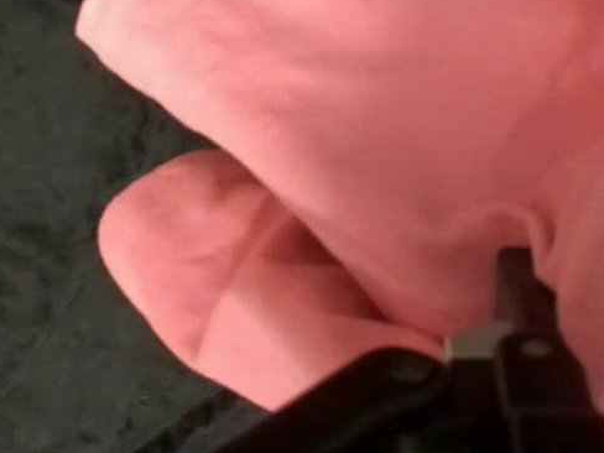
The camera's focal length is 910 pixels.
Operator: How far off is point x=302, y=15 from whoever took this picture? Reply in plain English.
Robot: Point x=302, y=15 appears at a camera distance of 17.8 cm.
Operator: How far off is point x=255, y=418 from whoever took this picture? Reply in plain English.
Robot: Point x=255, y=418 appears at a camera distance of 50.7 cm.
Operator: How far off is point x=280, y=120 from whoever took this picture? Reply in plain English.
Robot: Point x=280, y=120 appears at a camera distance of 17.5 cm.
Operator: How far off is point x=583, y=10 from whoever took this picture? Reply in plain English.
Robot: Point x=583, y=10 appears at a camera distance of 17.1 cm.
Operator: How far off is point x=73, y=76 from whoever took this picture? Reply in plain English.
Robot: Point x=73, y=76 appears at a camera distance of 42.9 cm.
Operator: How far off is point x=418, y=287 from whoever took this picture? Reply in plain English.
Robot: Point x=418, y=287 appears at a camera distance of 16.8 cm.
